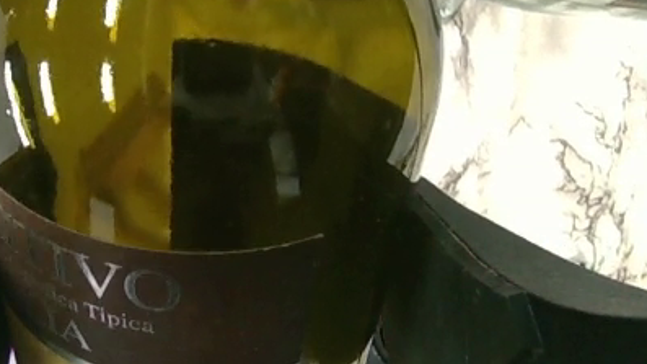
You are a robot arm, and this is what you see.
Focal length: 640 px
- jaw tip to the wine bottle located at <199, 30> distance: 3.2 in
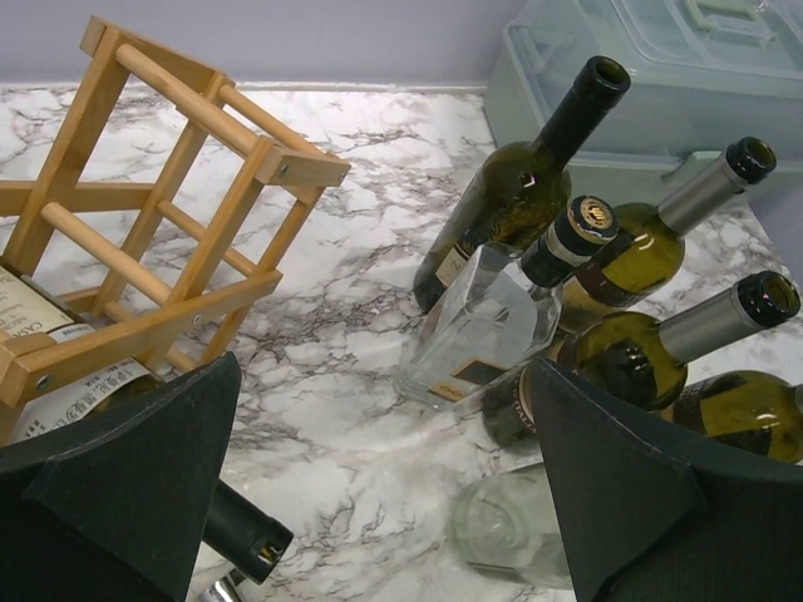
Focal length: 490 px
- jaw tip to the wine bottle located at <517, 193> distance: 9.6 in
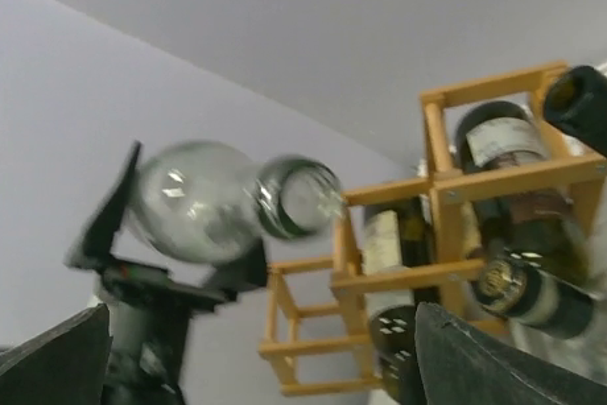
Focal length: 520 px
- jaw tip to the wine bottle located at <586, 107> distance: 7.2 in
